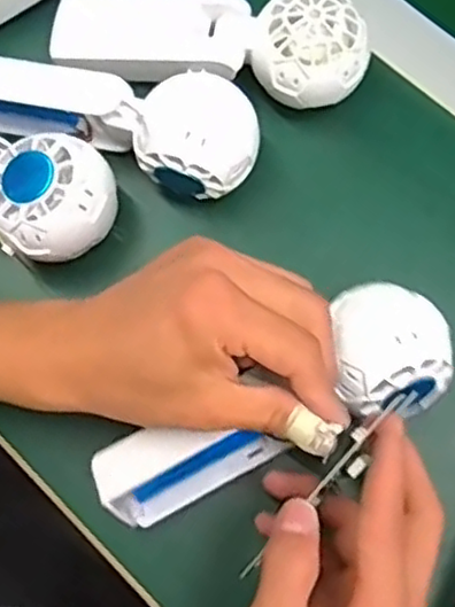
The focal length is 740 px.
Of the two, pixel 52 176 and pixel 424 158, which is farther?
pixel 424 158

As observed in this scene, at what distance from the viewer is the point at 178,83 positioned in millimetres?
373

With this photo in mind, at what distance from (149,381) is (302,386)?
6.1 cm

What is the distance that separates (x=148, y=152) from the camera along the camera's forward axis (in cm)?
36.7

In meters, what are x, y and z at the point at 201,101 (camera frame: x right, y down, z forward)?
(-0.013, -0.102, 0.367)

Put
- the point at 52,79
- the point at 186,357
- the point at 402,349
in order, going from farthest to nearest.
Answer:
the point at 52,79, the point at 402,349, the point at 186,357

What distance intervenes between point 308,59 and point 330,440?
19.4 centimetres

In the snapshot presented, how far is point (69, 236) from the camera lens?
0.367 metres

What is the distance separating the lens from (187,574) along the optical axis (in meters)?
0.398

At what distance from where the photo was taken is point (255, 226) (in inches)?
16.83

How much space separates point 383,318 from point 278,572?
0.388ft

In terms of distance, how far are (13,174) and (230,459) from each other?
176 mm

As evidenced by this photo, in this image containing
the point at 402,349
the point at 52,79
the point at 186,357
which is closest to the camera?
the point at 186,357

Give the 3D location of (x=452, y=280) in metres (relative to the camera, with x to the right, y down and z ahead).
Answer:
(0.125, -0.013, 0.410)

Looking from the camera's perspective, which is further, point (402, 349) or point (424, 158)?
point (424, 158)

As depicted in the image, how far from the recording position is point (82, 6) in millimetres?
413

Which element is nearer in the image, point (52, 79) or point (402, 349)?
point (402, 349)

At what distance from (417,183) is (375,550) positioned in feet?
0.687

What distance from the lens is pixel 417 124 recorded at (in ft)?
1.338

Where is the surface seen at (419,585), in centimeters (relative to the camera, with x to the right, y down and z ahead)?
(7.8, 11.3, 30.6)

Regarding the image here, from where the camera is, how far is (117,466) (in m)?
0.342

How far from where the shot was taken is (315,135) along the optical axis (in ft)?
1.363
